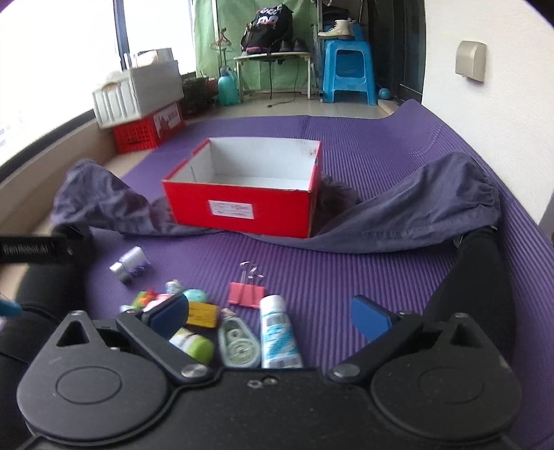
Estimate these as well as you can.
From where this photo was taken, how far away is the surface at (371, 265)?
~0.416 meters
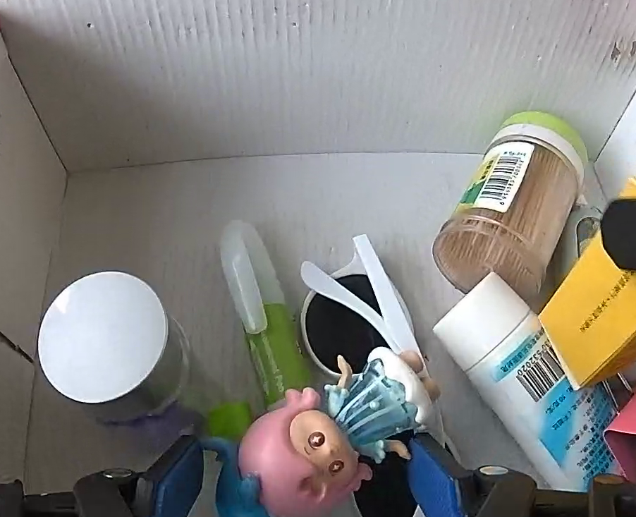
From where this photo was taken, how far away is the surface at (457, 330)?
~0.180 meters
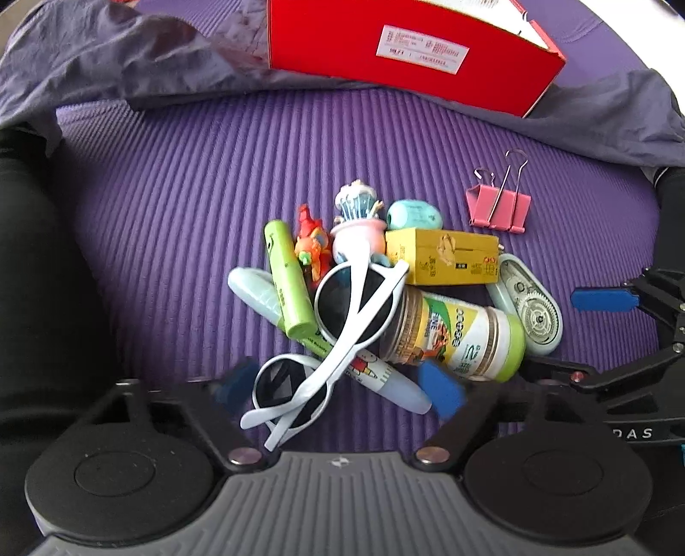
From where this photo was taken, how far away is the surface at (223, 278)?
~0.204 meters
